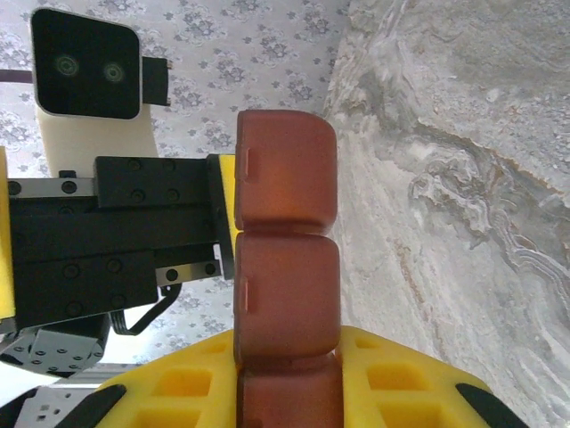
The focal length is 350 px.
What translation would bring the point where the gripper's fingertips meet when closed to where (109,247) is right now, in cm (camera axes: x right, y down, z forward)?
(-7.8, -2.1, 5.7)

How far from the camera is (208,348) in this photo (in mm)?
79

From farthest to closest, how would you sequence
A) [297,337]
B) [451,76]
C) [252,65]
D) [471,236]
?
[252,65]
[451,76]
[471,236]
[297,337]

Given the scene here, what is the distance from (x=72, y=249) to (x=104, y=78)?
0.249ft

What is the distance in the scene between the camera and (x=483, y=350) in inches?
9.32

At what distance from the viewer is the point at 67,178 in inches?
6.02

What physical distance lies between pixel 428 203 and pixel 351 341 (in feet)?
0.847

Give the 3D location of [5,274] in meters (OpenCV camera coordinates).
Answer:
(-0.080, 0.017, 0.098)

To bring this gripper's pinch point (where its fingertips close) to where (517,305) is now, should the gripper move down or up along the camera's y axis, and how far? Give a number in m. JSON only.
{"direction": "down", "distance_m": 0.022}

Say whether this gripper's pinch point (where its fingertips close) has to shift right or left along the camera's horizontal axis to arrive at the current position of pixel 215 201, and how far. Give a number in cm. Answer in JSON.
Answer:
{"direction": "left", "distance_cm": 3.7}

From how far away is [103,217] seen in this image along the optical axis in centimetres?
15.2

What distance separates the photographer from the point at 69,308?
0.139 metres

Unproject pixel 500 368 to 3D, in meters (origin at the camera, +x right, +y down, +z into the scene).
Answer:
(0.138, 0.100, 0.223)

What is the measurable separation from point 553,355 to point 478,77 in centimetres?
20.6

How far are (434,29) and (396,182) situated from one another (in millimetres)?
153

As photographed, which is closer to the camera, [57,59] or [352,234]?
[57,59]

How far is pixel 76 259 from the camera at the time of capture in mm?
143

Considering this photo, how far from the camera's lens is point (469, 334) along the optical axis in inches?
9.80

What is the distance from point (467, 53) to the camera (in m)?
0.291

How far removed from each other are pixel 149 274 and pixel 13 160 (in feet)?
1.894

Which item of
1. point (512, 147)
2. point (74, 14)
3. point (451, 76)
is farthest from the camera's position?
point (451, 76)

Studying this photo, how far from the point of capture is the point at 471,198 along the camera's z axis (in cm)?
26.6

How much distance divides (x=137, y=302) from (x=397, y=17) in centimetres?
42.1

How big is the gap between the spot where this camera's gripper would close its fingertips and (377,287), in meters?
0.293

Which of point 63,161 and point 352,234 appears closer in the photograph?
point 63,161

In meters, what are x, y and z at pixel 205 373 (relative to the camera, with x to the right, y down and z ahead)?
(-0.016, 0.032, 0.069)
